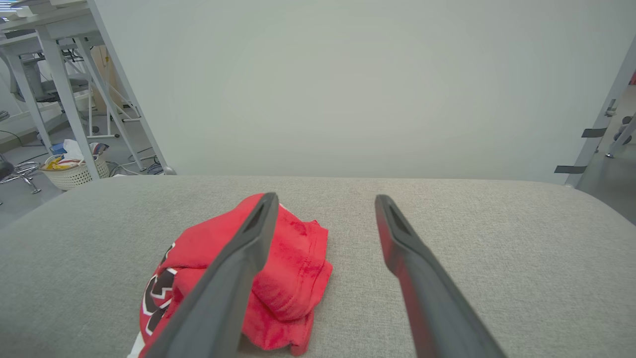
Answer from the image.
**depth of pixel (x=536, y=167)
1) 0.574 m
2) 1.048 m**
1)

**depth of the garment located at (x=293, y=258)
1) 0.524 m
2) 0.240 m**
2)

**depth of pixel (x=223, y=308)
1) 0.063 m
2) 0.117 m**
1)

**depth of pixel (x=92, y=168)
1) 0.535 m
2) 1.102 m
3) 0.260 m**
2)

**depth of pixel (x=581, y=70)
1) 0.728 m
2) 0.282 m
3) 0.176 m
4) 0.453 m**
4)

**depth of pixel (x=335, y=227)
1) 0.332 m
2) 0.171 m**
1)

